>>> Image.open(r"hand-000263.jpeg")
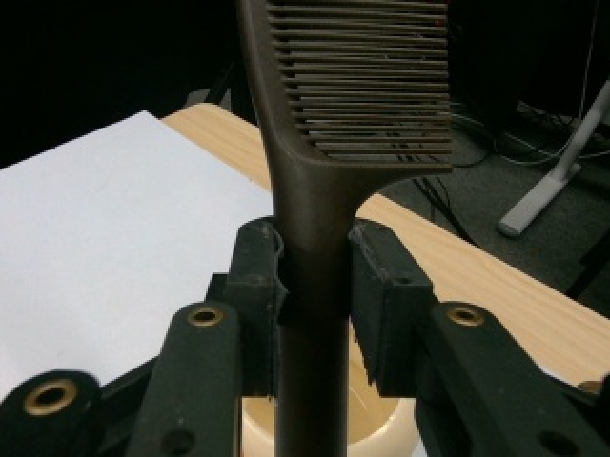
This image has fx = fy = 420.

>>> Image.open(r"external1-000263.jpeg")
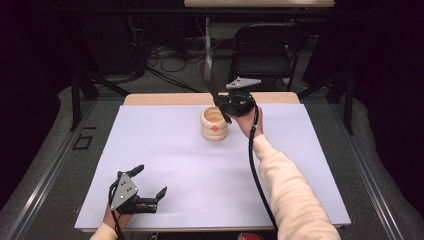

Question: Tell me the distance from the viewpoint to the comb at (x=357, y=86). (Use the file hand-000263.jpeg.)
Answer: 94 mm

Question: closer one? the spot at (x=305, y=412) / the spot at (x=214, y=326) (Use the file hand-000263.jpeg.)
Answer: The spot at (x=214, y=326)

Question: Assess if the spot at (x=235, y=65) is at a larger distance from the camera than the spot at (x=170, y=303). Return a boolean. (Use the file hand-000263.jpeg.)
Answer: True

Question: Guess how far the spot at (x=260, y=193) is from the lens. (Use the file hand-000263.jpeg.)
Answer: 412 mm

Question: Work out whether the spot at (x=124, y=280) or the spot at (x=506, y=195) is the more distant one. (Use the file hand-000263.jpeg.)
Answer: The spot at (x=506, y=195)

